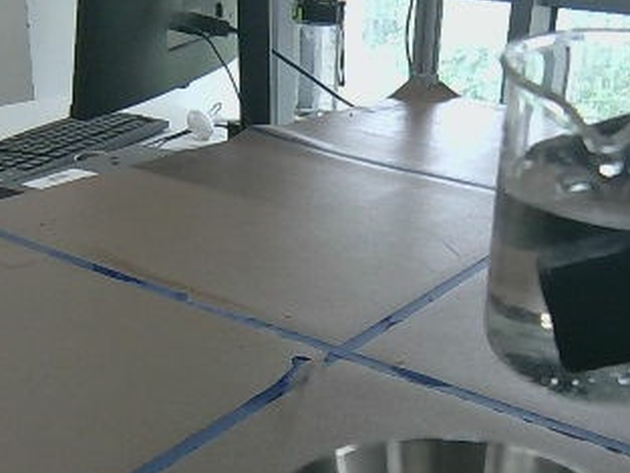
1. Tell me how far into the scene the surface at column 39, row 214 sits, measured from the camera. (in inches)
32.1 inches.
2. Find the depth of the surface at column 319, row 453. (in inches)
18.5 inches.
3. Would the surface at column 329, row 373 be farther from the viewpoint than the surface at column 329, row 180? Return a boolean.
False
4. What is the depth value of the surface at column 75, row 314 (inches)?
24.5 inches.
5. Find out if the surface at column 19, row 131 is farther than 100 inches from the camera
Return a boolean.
False
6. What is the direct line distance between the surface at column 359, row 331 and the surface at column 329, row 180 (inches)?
14.2 inches.
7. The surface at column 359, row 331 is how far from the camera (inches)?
24.1 inches.
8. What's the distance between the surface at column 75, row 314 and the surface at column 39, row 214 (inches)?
8.6 inches.
